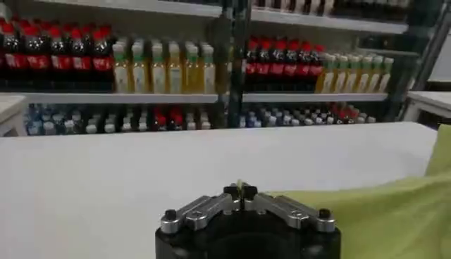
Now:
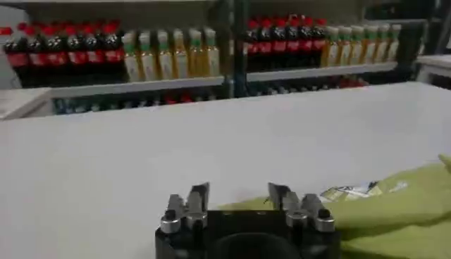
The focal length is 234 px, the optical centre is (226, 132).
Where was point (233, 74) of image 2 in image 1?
[229, 94]
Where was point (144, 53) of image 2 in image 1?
[135, 64]
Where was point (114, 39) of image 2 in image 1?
[104, 46]
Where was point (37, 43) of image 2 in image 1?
[16, 43]
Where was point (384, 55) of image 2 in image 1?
[376, 86]
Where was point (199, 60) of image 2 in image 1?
[193, 76]
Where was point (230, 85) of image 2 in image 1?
[225, 105]
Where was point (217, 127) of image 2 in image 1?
[217, 165]
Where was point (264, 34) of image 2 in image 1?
[263, 55]
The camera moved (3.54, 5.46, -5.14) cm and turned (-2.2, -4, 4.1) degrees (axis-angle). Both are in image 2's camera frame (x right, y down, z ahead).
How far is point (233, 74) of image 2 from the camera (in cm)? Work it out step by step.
Same point in image 1: (229, 94)
Lens distortion: small
Corrected for the turn = (229, 94) rotated by (2.2, 4, -4.1) degrees = (242, 84)
Shift in y = 84 - 74 = 10 px
Pixels from centre = 84 - 132 = -48 px
Depth = (focal length · move down - pixels from centre · move ahead) / shift = (234 · 5.46 - (-48) · (-5.14)) / 10 = (1277.64 - 246.72) / 10 = 1030.92 / 10 = 103.1 cm
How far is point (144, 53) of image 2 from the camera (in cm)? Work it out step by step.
Same point in image 1: (135, 64)
Lens distortion: small
Corrected for the turn = (135, 64) rotated by (2.2, 4, -4.1) degrees = (148, 62)
Shift in y = 62 - 53 = 9 px, too small to triangulate
Estimated depth ≈ 101.8 cm
